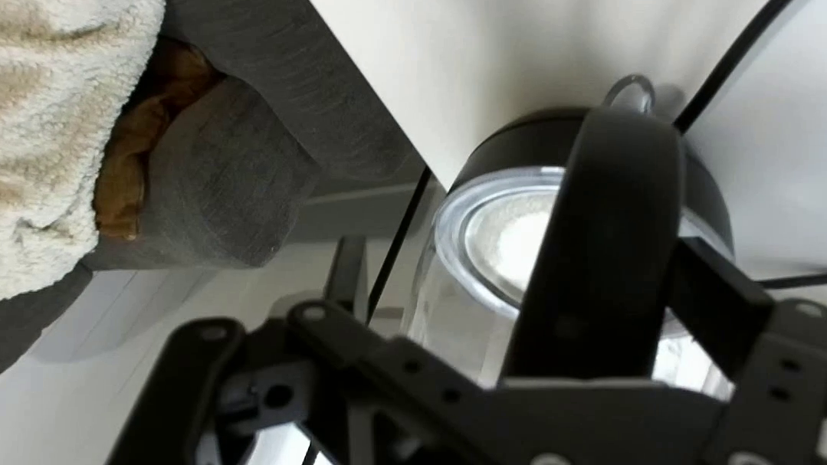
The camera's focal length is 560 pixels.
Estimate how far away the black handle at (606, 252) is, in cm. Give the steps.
Physical size ≈ 3.3 cm
Edges: (544, 236), (667, 268)
Size in the image = √((667 - 544)² + (268 - 236)²) = 127 px
Distance = focal length × physical size / size in the image = 560 × 3.3 / 127 = 14.6 cm
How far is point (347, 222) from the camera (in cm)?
185.9
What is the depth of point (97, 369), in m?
1.438
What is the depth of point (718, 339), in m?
0.135
